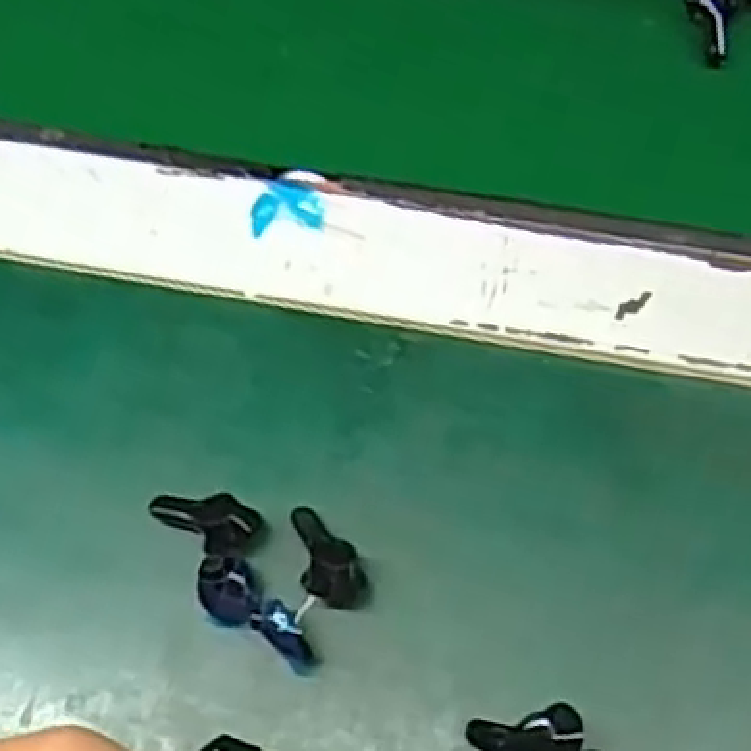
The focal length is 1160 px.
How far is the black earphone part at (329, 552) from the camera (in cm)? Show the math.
Edge pixels: (315, 511), (330, 608)
True size: about 2.6 cm
Apparent size = sqrt((330 - 315)^2 + (608 - 511)^2) = 98 px
Distance from the camera = focal length * true size / apparent size = 1160 * 2.6 / 98 = 30.8 cm
